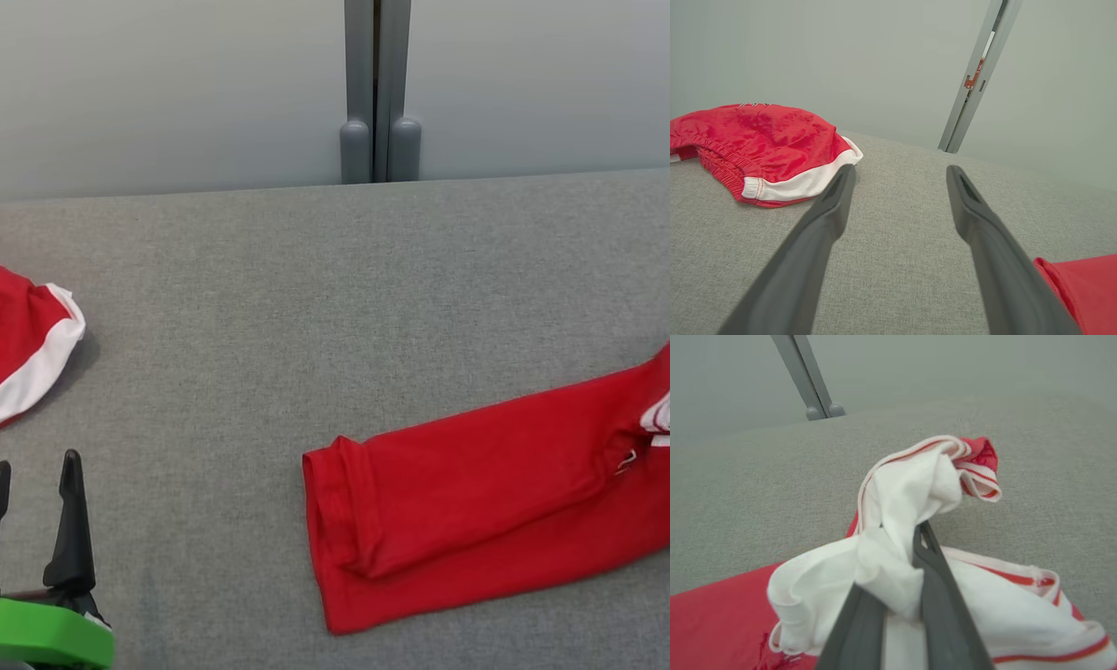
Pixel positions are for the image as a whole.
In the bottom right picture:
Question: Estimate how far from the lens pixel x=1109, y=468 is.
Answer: 243 mm or so.

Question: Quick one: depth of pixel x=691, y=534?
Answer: Roughly 252 mm.

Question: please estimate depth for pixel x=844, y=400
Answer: Estimated at 636 mm.

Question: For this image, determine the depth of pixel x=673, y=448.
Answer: About 384 mm.

